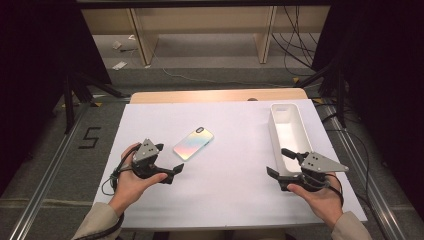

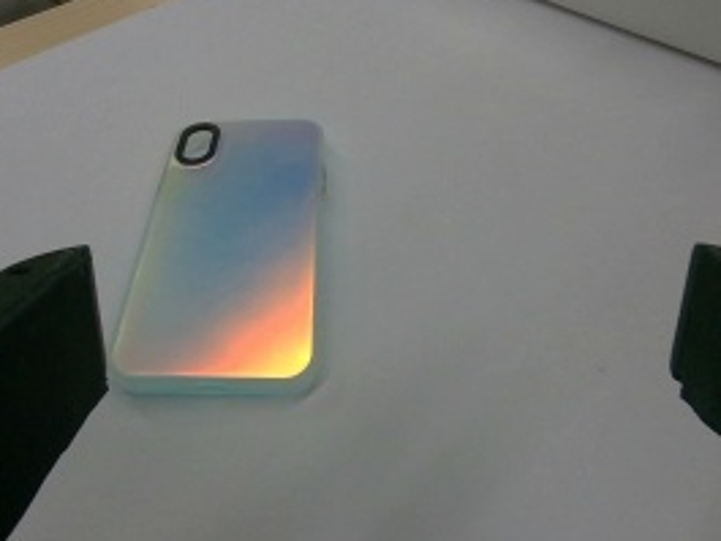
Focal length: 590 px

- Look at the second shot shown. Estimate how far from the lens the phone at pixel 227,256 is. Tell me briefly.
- Close to 24.4 centimetres.
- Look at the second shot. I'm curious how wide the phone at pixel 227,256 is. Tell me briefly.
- roughly 7.4 centimetres
